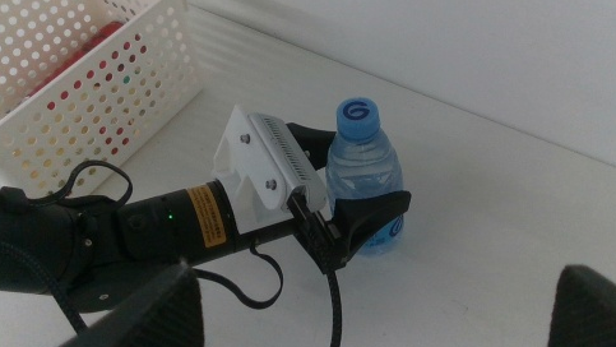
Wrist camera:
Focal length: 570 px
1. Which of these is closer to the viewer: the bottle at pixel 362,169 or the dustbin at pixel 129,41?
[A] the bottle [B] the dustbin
A
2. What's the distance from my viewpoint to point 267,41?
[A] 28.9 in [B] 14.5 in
A
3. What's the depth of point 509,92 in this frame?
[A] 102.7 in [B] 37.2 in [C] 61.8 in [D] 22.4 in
D
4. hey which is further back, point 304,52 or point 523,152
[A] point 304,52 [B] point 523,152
A
